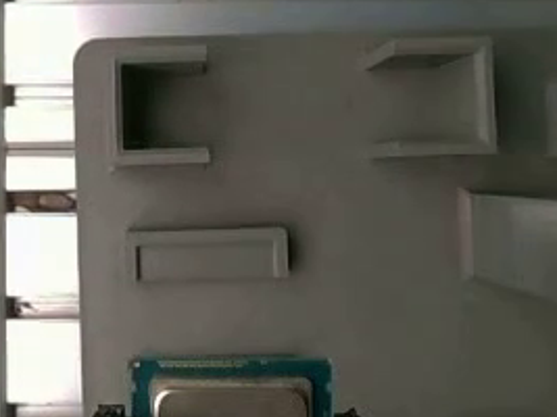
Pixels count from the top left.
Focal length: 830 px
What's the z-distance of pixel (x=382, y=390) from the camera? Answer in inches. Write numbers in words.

twelve inches

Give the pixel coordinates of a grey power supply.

no grey power supply in view

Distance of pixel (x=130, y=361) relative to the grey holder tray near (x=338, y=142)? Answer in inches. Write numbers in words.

four inches

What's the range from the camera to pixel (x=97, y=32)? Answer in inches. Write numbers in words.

twelve inches

